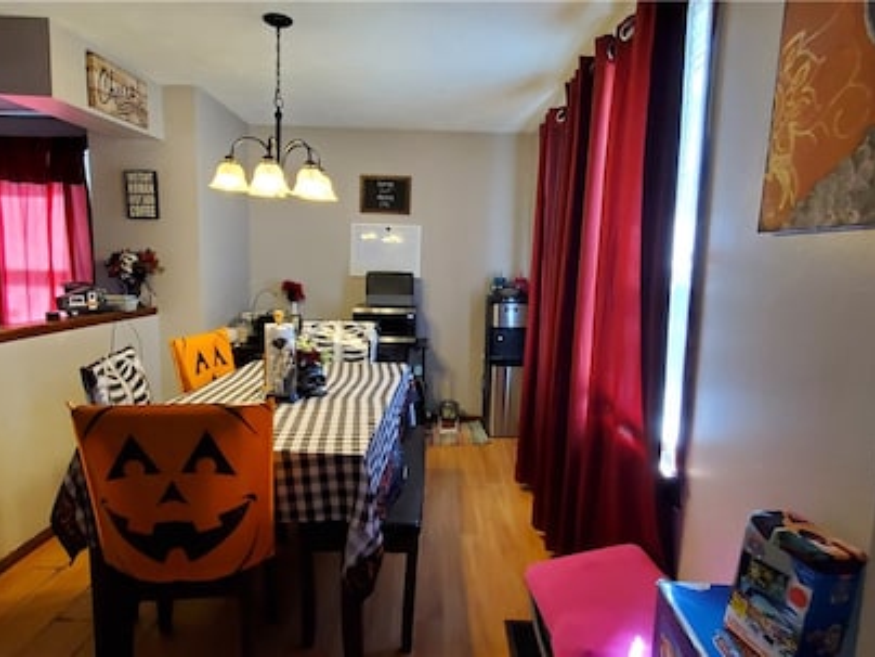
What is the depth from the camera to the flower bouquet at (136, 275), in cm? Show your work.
Edges: (105, 269), (162, 269)
Actual size across the view ≈ 35.5 cm
Size in the image = 162 − 105 = 57 px
Focal length ≈ 510 px
Distance = focal length × actual size ÷ size in the image = 510 × 35.5 ÷ 57 = 317.6 cm
